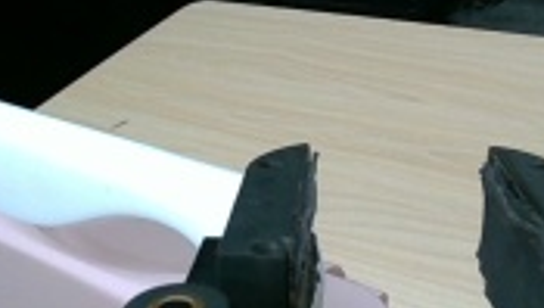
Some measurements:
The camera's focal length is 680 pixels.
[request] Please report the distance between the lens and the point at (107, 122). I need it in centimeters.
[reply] 59.3
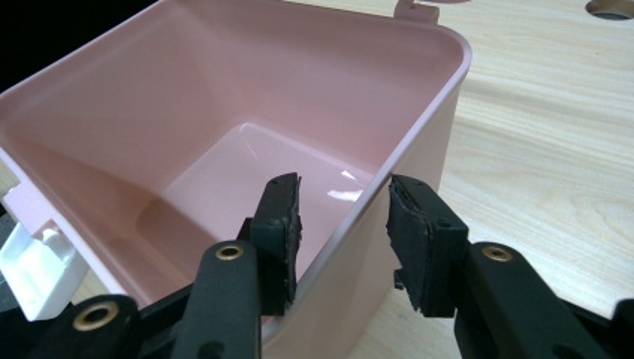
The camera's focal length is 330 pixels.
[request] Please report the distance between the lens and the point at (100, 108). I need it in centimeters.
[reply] 22.4
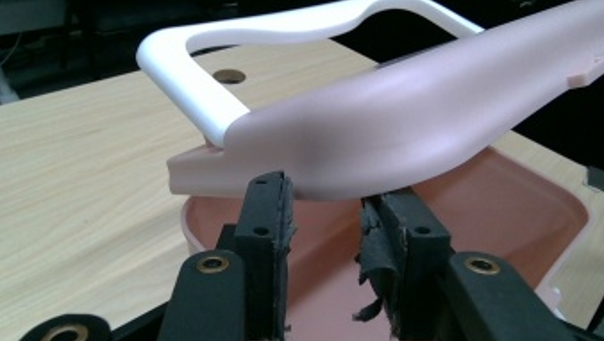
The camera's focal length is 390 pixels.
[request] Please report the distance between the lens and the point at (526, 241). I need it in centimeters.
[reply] 28.6
